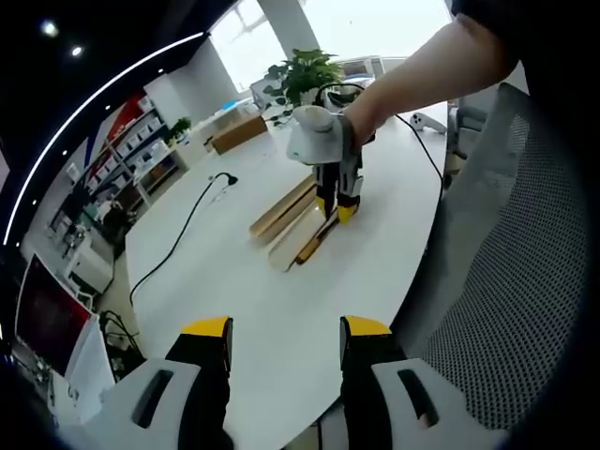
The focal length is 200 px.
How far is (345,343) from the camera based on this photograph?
0.09 meters

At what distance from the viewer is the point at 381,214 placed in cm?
34.5

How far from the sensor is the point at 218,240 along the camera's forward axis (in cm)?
46.9

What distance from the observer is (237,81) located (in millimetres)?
3285

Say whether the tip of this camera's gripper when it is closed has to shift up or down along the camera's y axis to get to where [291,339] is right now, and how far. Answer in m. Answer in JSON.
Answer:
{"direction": "down", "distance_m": 0.113}

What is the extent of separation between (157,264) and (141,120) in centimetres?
529.2

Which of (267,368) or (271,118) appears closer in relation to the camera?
(267,368)

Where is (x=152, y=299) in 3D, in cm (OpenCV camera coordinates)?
(-39.2, 20.0, 41.3)

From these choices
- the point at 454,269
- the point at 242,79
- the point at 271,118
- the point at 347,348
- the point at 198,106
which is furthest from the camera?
the point at 198,106

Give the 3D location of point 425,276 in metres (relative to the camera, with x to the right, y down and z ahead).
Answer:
(0.193, 0.074, 0.243)

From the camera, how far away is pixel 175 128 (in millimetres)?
2672

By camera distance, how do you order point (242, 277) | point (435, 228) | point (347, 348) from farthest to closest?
point (242, 277) → point (435, 228) → point (347, 348)

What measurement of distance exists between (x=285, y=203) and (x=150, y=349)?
0.48 m

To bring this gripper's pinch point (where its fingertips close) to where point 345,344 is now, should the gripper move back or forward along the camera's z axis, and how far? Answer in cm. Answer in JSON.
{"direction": "back", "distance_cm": 4.0}

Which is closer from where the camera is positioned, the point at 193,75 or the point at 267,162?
the point at 267,162

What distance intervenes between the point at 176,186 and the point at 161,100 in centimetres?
474.6

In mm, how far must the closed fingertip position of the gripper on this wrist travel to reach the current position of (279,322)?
184

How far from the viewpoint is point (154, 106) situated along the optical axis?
336.9 centimetres

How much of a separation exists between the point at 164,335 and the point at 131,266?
1.480ft

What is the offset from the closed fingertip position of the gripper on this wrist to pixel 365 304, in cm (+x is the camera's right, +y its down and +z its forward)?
(10.1, 5.9, 12.8)

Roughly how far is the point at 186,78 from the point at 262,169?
535.8 cm

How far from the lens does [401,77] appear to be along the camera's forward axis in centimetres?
19.0

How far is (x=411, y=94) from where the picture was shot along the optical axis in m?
0.20

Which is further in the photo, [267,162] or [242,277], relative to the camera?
[267,162]

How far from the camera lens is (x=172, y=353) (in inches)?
2.35

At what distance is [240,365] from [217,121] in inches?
161.64

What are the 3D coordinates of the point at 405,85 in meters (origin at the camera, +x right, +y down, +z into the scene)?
(0.155, -0.198, 0.194)
